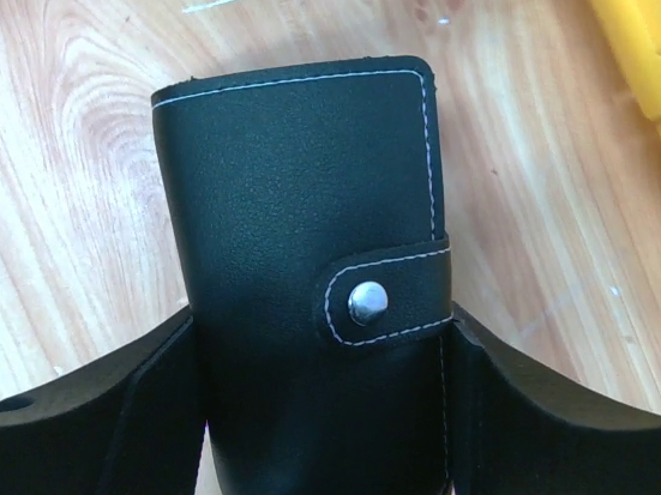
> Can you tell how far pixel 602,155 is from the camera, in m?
0.164 m
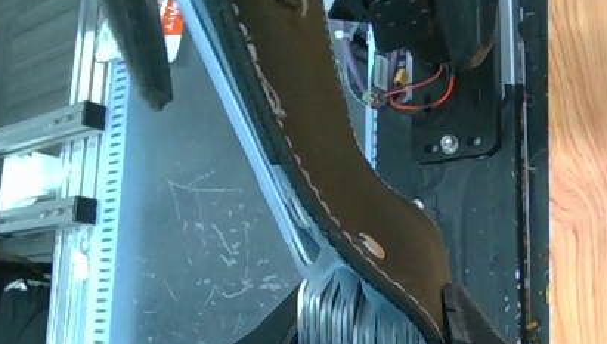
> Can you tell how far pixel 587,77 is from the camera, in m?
0.398 m
